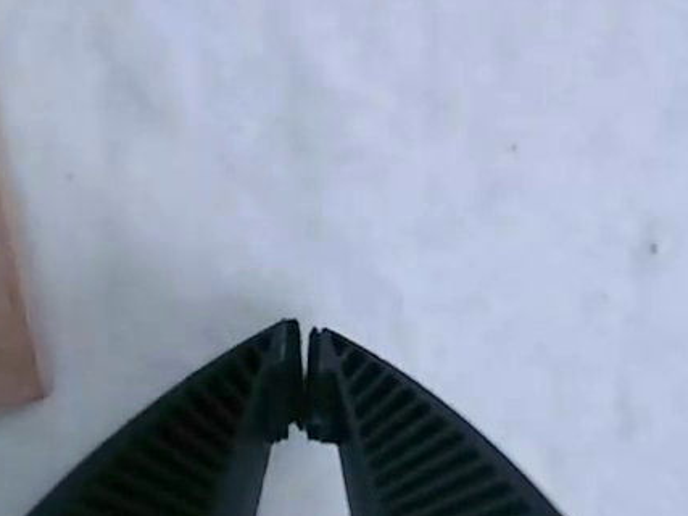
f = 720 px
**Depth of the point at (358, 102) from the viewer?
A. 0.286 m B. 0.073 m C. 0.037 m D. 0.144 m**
D

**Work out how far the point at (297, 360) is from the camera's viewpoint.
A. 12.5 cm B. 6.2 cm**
A

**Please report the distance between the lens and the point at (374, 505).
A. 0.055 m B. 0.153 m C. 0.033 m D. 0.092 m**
D

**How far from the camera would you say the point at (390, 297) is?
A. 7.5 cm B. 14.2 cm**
B

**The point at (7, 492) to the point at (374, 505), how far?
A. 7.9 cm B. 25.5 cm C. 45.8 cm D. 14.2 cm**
A

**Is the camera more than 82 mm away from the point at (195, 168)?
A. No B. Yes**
B

